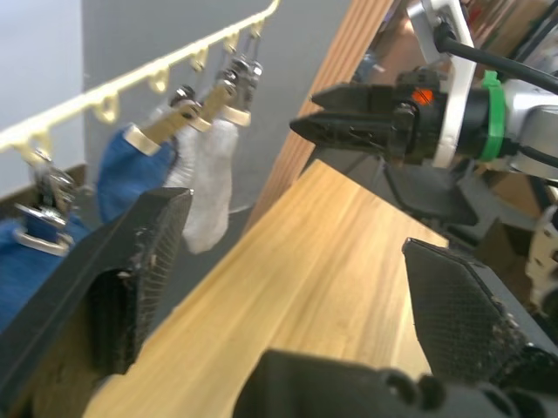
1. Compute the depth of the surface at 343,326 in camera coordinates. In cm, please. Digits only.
43.2
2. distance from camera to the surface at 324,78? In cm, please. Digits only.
49.0
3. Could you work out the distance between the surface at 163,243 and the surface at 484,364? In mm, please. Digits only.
69
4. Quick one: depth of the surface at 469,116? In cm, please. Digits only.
22.4
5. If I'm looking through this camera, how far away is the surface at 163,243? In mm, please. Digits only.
73
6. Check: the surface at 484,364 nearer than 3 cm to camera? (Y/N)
N
